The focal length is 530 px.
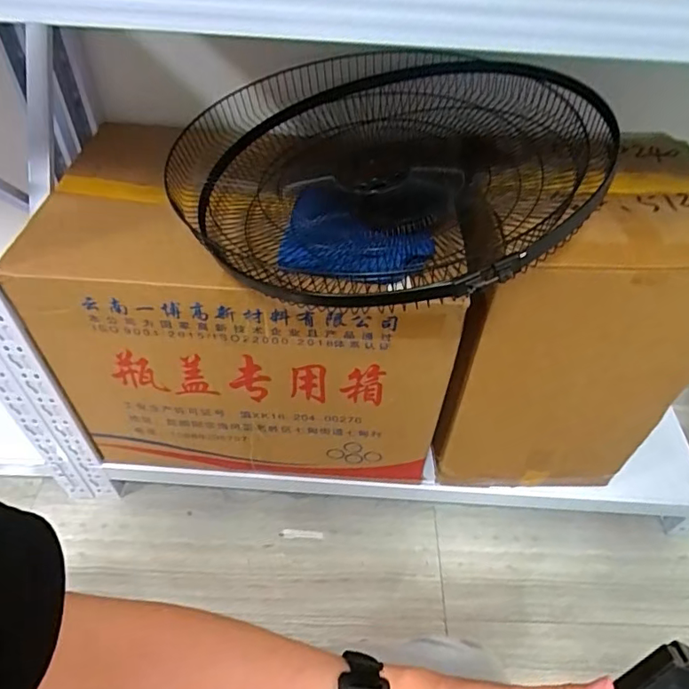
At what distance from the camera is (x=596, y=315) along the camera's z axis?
0.645 metres

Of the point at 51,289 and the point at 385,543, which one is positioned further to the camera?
the point at 385,543

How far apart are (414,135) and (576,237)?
0.960 feet

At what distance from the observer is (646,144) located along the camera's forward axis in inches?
29.32

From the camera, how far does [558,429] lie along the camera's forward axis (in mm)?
826

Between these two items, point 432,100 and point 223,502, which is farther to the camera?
point 223,502

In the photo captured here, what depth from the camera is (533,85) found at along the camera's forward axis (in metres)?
0.713

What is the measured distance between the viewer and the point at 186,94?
965 mm

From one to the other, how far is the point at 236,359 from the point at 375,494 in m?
0.442

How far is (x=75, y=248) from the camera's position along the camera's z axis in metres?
0.696

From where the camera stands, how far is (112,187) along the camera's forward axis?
0.791 metres

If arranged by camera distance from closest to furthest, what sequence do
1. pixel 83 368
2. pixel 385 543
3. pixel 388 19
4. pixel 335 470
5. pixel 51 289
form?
pixel 388 19, pixel 51 289, pixel 83 368, pixel 335 470, pixel 385 543

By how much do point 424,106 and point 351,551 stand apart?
796 millimetres

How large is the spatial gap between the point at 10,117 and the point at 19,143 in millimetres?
60

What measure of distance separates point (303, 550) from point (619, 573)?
0.609 meters

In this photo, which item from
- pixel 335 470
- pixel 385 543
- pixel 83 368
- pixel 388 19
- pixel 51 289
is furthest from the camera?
pixel 385 543

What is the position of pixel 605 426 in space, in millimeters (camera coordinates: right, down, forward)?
(397, 125, 814)

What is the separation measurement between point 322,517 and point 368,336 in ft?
1.776

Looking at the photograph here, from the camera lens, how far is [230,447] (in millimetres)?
904

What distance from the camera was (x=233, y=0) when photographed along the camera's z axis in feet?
1.362

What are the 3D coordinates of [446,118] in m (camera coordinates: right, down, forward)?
(0.147, -0.326, 0.772)

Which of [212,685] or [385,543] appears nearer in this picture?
[212,685]

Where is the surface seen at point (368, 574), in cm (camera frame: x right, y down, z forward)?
(4.4, 43.4, 100.7)
